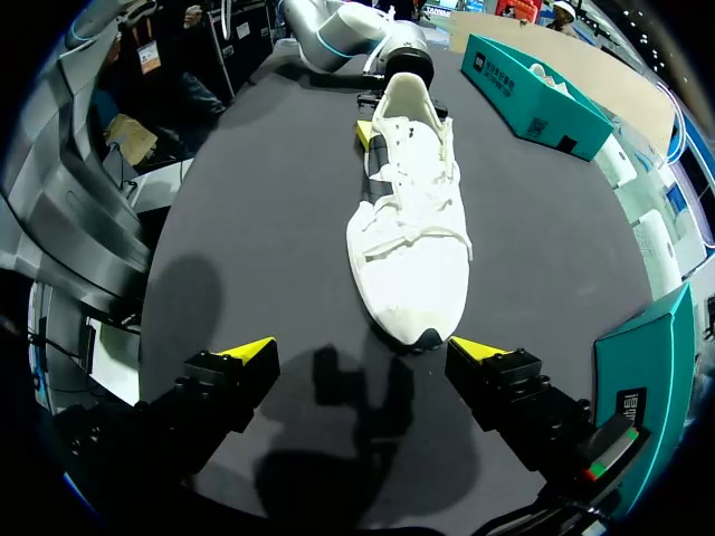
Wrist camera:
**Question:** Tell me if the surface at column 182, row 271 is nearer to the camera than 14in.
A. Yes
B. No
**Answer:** A. Yes

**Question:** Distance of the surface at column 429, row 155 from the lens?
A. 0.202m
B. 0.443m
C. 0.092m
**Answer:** A. 0.202m

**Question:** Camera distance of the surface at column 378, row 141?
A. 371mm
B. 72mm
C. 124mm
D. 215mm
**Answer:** D. 215mm

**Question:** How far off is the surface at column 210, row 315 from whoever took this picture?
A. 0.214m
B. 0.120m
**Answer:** A. 0.214m

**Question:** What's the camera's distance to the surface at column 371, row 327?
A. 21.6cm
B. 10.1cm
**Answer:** A. 21.6cm

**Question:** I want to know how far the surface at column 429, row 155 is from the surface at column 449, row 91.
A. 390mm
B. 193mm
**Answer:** A. 390mm

